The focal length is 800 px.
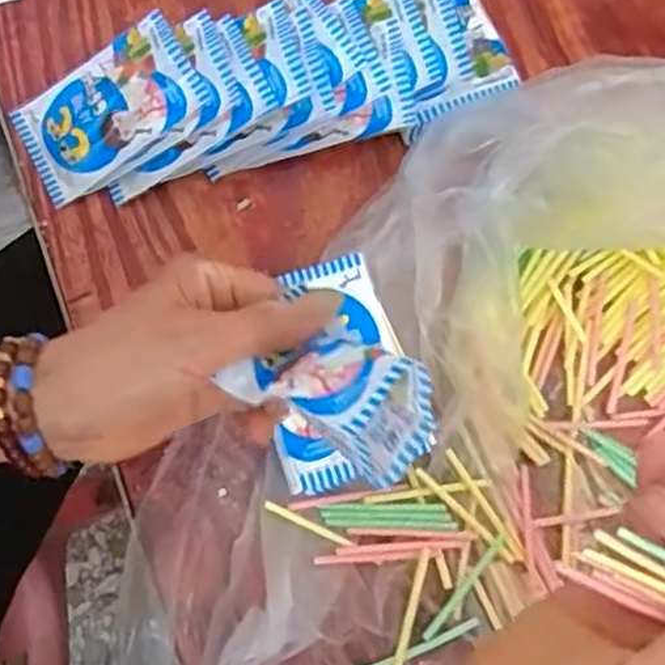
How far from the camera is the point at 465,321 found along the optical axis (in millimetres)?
399

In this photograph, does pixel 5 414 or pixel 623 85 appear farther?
pixel 623 85

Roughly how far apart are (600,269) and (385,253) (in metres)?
0.116

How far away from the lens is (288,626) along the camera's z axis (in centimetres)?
37.4

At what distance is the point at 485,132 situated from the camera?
0.393 metres

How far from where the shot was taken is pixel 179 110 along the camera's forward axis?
411 mm

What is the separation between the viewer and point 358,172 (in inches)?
17.87

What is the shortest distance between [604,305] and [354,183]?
0.483ft

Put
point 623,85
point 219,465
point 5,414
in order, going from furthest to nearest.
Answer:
point 219,465, point 623,85, point 5,414

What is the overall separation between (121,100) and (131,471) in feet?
0.646

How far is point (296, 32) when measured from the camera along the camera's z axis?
0.423 m

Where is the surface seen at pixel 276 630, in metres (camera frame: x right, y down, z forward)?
(-0.026, 0.131, 0.370)

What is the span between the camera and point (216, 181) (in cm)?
43.9

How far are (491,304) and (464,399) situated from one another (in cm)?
4.9

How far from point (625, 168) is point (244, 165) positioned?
19.0cm

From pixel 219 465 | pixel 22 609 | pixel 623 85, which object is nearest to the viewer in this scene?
pixel 623 85

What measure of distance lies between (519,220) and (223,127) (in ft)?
0.509

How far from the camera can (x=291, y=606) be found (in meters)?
0.379

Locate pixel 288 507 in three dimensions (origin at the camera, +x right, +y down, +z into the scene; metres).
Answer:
(-0.022, 0.083, 0.397)

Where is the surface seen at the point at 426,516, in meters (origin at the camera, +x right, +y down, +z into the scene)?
(0.043, 0.088, 0.411)

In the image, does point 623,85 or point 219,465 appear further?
point 219,465

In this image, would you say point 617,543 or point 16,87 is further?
point 16,87

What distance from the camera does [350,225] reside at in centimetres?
43.9
